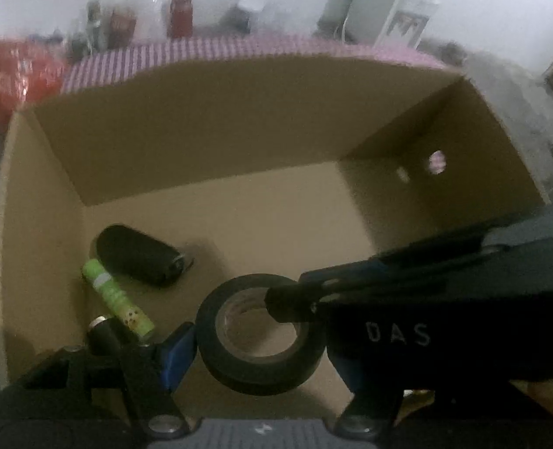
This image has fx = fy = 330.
### Depth comparison between the point at 166,123 and the open cardboard box at 41,198: which is farther?
the point at 166,123

### Estimate the distance that separates the small black bottle at 101,333 and the point at 166,123. (in centimetres) No need to be exact.
14cm

### Going by depth from the camera, is the green tube at 119,299 the nearer one relative to the red bag at 9,77? Yes or no?
yes

### What's the camera depth reading for the point at 230,1? (in centimetres) No need to be exact.
117cm

